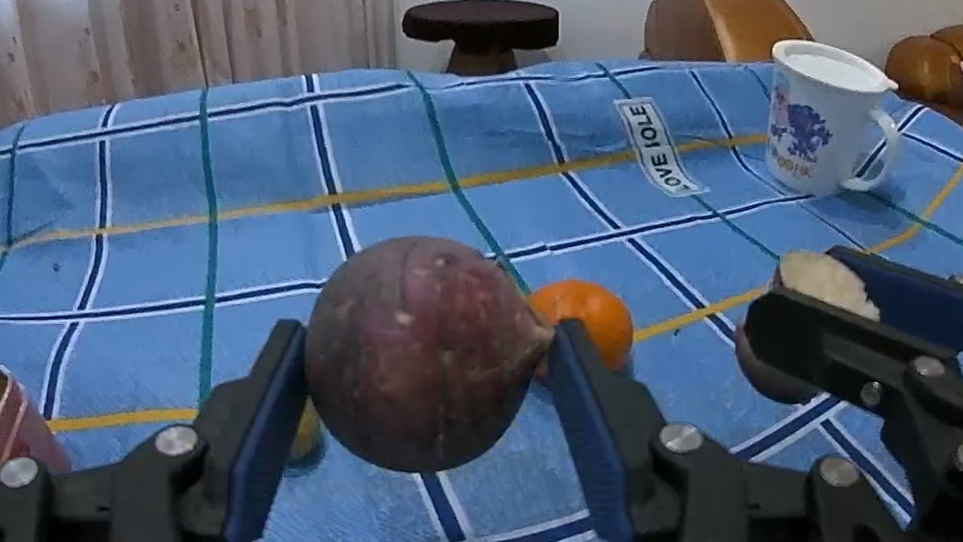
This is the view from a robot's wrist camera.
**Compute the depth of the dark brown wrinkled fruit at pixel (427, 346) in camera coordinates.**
9.6 cm.

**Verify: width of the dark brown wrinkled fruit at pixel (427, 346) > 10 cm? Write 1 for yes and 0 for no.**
0

